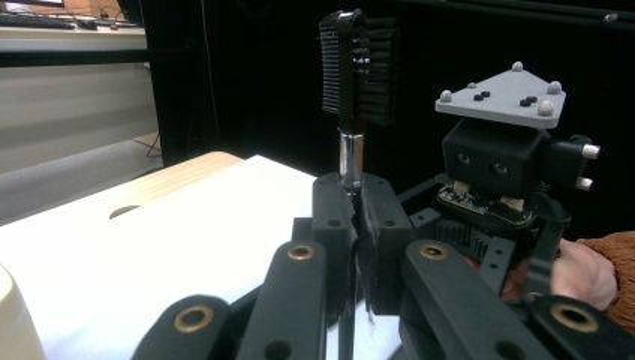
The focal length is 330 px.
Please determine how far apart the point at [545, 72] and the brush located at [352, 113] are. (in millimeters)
1002
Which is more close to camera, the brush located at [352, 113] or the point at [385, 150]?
brush located at [352, 113]
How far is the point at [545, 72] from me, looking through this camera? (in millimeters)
850
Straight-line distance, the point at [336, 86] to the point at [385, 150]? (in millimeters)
1077
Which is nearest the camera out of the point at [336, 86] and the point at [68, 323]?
point at [336, 86]
